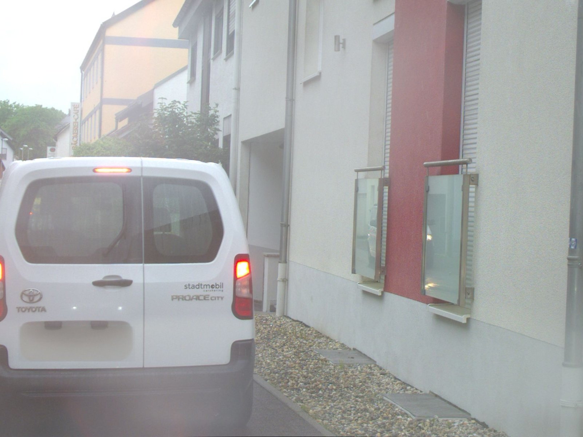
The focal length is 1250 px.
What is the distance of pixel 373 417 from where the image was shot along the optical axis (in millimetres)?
9117

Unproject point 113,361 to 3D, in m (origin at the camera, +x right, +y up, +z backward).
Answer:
(-1.08, -0.87, -7.58)

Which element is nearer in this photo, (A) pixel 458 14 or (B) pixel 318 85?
(A) pixel 458 14

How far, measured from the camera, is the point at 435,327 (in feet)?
33.1

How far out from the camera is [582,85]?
285 inches

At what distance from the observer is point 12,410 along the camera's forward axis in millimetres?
7519

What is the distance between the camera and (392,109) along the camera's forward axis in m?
12.3

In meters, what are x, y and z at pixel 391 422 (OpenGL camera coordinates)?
(0.71, -1.45, -8.94)

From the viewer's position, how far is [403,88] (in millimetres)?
11305

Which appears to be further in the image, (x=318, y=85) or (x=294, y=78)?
(x=294, y=78)

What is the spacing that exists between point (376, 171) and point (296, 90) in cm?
588

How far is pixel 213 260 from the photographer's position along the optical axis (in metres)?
7.73

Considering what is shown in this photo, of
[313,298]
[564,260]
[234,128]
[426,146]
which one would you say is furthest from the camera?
[234,128]

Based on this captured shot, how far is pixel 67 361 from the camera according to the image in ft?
24.7

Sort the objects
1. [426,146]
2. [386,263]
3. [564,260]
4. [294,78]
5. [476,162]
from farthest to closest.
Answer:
[294,78] → [386,263] → [426,146] → [476,162] → [564,260]

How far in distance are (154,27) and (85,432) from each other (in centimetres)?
5039

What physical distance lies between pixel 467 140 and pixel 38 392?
4.09 m

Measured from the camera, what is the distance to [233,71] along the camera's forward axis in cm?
2559

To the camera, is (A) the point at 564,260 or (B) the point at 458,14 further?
(B) the point at 458,14

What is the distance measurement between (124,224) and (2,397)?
1257 millimetres

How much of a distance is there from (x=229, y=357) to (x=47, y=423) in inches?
46.1

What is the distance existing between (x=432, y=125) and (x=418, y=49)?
0.85 metres

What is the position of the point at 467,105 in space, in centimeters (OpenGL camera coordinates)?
(138, 88, -978)
